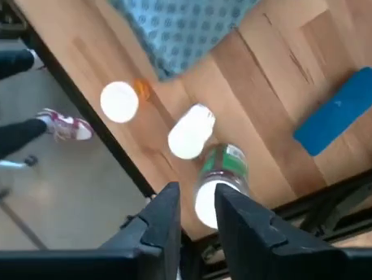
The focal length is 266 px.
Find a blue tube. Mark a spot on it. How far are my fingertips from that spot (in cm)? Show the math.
Where the fingertips would meet: pixel (202, 192), depth ≈ 10.9 cm
Blue tube: pixel (341, 110), depth ≈ 29.7 cm
Ahead = object depth − fingertip depth = 29.7 − 10.9 = 18.8 cm
Right of the fingertips ≈ 17.6 cm
Down from the fingertips ≈ -6.0 cm
Distance = √(ahead² + right² + down²) = √(18.8² + 17.6² + (-6.0)²) = 26.4 cm
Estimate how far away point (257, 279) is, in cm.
6.6
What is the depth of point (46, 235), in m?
1.715
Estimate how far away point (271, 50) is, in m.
0.313
